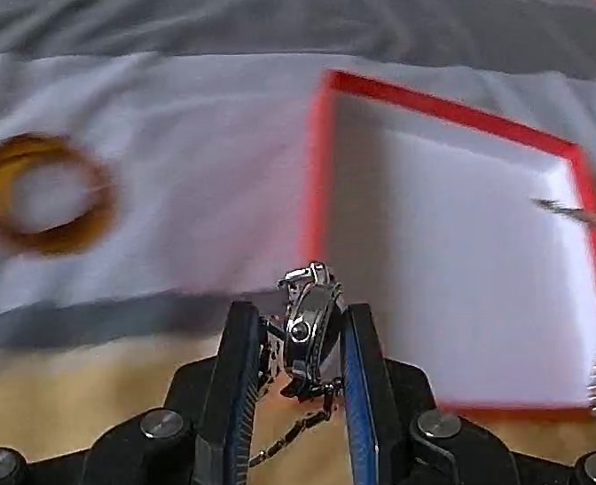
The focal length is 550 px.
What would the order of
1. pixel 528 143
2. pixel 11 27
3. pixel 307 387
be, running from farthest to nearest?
pixel 528 143 → pixel 11 27 → pixel 307 387

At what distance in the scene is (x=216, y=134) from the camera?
333 millimetres

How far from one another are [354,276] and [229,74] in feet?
0.549

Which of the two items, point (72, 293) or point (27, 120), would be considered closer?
point (72, 293)

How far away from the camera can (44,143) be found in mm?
290

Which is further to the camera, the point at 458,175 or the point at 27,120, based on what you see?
the point at 458,175

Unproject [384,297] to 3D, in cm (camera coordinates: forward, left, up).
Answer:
(30.7, -4.9, -3.1)

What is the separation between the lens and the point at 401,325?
300mm

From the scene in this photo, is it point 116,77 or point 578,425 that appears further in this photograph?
point 116,77

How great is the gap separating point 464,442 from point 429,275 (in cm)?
25.2

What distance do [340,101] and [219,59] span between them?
9.3 cm

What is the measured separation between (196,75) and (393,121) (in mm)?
139

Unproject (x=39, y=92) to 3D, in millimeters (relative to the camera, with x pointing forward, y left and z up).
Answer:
(309, 164, 91)

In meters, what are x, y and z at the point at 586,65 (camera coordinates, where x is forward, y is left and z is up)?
(0.529, -0.326, 0.190)

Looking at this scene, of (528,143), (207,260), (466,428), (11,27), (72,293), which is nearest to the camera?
(466,428)

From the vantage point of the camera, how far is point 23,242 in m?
0.257

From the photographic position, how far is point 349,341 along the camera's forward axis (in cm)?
10.9

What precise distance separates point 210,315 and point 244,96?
16.1 centimetres

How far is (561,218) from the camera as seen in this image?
0.379 metres

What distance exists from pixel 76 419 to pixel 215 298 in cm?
9.4

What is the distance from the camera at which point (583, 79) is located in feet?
1.661

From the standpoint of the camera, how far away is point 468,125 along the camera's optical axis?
1.216ft

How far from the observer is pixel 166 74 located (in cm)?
34.8
